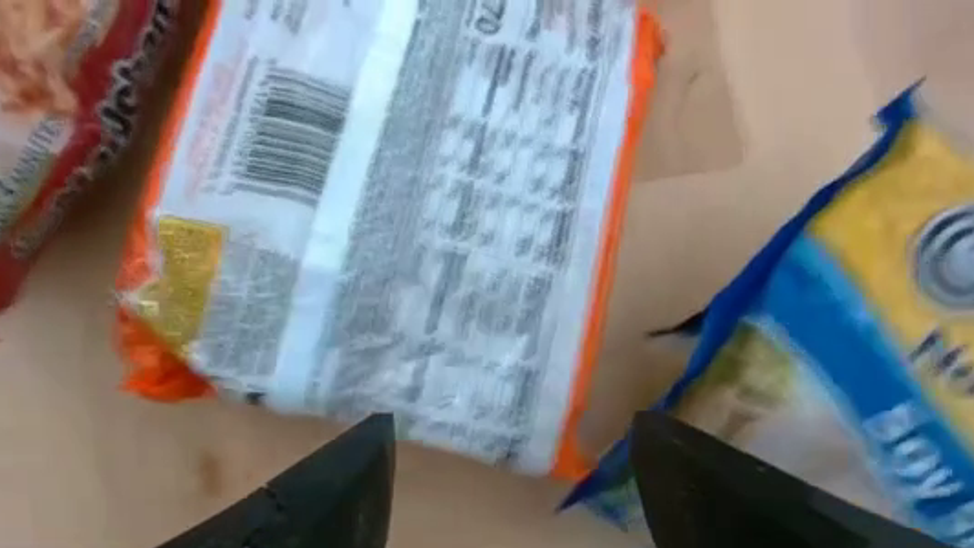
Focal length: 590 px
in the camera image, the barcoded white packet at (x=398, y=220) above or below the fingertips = above
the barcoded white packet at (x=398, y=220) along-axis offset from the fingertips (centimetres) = 2.7
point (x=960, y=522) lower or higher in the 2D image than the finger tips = lower
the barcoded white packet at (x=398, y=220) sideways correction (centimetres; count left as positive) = 2.2
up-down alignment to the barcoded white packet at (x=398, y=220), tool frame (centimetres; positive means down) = -3.4
